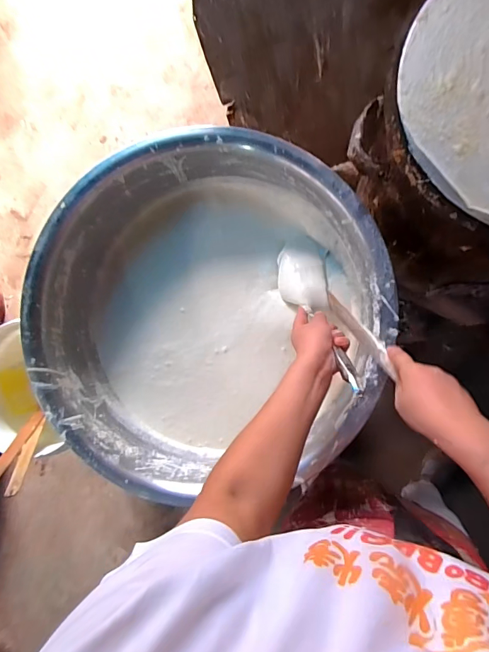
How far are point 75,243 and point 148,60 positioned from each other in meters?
1.25

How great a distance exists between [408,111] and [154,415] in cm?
60.9

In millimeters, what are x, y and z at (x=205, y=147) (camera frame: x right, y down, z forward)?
(-60, -273, 597)

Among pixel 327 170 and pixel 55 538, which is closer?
pixel 327 170

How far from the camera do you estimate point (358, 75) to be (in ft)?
3.07

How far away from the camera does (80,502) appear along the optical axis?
152.9 cm

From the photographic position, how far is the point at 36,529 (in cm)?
158.7

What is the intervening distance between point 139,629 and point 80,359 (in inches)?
21.85

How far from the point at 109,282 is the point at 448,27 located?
618 millimetres

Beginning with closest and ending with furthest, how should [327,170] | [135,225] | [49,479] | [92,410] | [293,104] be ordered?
[327,170] → [92,410] → [135,225] → [293,104] → [49,479]

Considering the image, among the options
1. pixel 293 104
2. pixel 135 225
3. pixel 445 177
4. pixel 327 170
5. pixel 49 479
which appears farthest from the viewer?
pixel 49 479

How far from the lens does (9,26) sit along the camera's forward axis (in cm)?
157.6

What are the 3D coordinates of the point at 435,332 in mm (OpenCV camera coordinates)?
(629, 22, 1280)

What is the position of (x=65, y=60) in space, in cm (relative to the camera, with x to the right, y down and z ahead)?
(-70.1, -103.8, 152.0)

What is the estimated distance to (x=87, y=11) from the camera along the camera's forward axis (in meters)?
1.53

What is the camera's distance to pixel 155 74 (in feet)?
4.93

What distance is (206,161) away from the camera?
2.060ft

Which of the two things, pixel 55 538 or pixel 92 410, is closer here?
pixel 92 410

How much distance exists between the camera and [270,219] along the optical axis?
0.69 metres

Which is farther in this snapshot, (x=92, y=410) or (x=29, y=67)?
(x=29, y=67)

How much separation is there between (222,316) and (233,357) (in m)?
0.08

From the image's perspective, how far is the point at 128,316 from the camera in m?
0.74

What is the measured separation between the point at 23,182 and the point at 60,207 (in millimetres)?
1203
